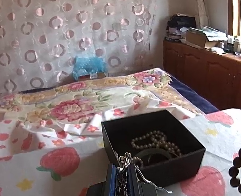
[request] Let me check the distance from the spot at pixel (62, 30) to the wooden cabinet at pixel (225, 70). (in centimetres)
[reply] About 169.1 centimetres apart.
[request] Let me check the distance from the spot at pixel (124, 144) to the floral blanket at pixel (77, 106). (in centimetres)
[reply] About 84.1 centimetres apart.
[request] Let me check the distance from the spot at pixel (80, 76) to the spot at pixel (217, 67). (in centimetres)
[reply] About 141.1 centimetres apart.
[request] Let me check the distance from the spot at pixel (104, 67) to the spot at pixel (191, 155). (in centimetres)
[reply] About 192.8 centimetres apart.
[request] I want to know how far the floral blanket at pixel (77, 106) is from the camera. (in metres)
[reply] That's 1.125 metres.
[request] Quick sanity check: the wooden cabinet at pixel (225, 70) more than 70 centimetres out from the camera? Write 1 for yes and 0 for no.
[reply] 1
